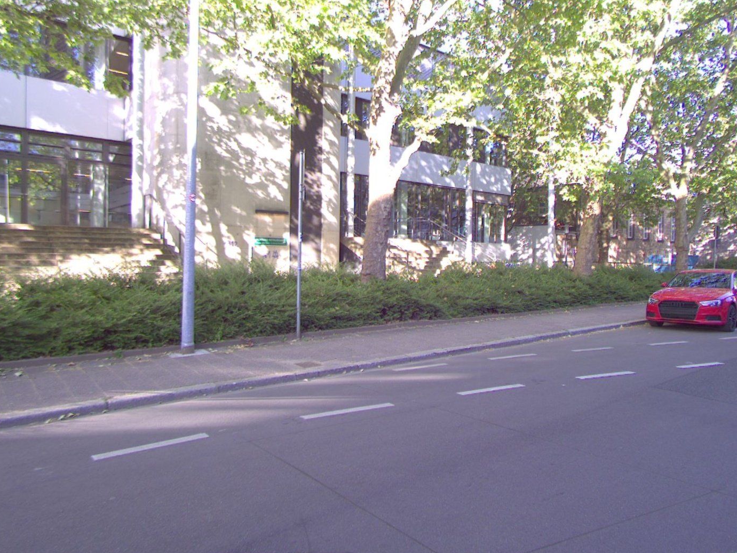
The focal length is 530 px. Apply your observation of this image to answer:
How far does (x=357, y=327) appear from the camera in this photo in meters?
10.3

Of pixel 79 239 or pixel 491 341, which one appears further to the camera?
pixel 79 239

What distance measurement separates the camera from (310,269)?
11.9m

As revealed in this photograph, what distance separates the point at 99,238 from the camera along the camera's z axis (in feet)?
48.5

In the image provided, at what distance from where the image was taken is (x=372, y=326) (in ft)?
34.6

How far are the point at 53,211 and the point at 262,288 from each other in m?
16.3

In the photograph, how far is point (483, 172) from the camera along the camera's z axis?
32660 millimetres

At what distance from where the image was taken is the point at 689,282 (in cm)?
1315

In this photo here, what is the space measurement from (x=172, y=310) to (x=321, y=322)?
2.64 meters

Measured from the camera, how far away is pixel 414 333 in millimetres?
10216

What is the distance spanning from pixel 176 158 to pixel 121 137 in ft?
14.9

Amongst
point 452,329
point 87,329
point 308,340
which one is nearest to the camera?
point 87,329

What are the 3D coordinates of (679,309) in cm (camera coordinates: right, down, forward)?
(720, 73, 1227)

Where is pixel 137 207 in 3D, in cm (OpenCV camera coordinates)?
(-706, -204, 1621)

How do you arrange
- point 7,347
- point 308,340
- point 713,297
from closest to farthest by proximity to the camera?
1. point 7,347
2. point 308,340
3. point 713,297

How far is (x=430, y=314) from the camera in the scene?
11.8 meters

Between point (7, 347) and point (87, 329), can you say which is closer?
point (7, 347)

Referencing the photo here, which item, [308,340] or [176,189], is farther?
[176,189]

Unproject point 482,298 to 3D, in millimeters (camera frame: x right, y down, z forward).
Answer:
(2785, 519, 12920)

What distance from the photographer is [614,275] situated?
17.4m

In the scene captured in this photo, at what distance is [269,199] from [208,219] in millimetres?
2250

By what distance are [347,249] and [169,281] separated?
11657mm

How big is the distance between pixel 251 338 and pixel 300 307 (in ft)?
3.67
